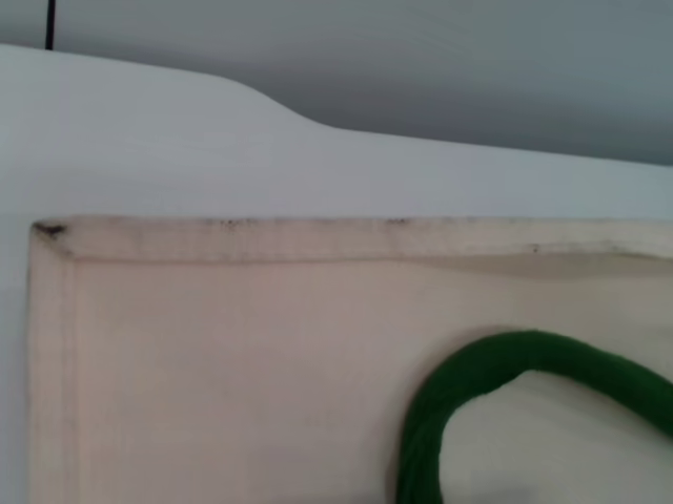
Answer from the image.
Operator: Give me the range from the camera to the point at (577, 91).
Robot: About 33.7 cm from the camera.
